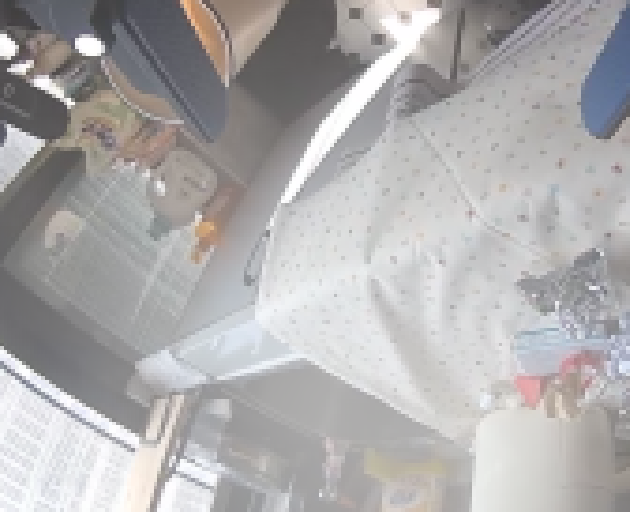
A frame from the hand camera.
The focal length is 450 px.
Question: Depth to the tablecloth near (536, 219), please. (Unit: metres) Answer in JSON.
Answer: {"estimate_m": 0.323}

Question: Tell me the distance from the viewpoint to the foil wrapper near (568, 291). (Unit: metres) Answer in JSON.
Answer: {"estimate_m": 0.344}

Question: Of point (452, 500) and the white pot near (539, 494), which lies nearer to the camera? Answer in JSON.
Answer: {"estimate": "white pot near (539, 494)"}

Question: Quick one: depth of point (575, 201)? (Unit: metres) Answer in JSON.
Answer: {"estimate_m": 0.296}

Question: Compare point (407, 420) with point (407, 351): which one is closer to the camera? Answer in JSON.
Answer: {"estimate": "point (407, 351)"}

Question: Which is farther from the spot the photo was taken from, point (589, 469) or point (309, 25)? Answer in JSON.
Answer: {"estimate": "point (309, 25)"}

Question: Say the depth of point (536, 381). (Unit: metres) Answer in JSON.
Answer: {"estimate_m": 0.453}

